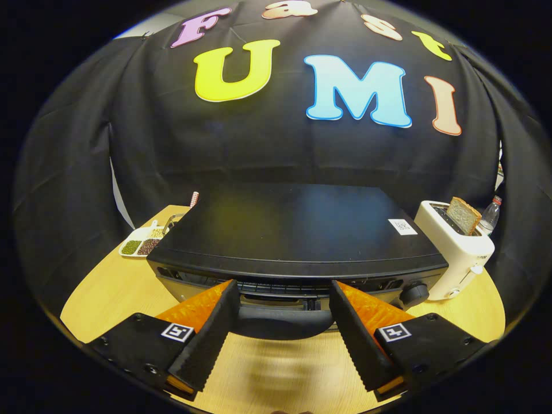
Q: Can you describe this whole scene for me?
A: A gripper with two black and orange jaws reaches toward a black oven-like appliance on a light wooden table. A white toaster holding bread stands to the right, and a white tray with small colored contents sits to the left. Behind it all hangs a black cloth decorated with colorful letters reading "Fast UMI".
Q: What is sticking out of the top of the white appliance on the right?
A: A slice of bread
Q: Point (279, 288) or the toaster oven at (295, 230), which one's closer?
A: point (279, 288)
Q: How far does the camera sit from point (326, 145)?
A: 52.2 cm
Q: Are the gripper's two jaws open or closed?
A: Open
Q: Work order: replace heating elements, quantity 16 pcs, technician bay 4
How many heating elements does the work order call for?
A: 16 pcs
